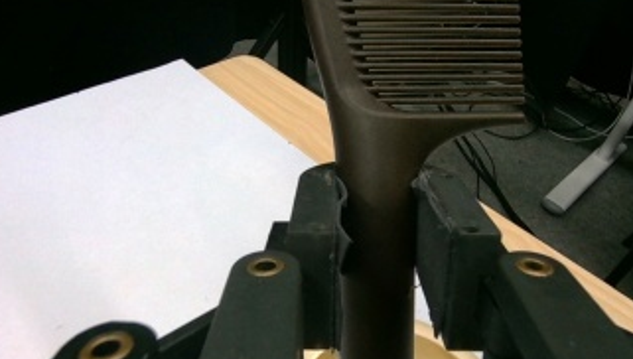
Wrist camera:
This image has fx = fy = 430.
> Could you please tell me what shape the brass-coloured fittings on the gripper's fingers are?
They are round, like small rings with a hole in the middle.
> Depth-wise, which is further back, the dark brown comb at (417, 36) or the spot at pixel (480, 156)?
the spot at pixel (480, 156)
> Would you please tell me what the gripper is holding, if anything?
The gripper is holding a dark brown comb by its handle.
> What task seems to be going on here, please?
Picking up or moving an object
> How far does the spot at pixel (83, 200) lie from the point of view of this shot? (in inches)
approx. 13.8 inches
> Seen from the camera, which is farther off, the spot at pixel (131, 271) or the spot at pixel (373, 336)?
the spot at pixel (131, 271)
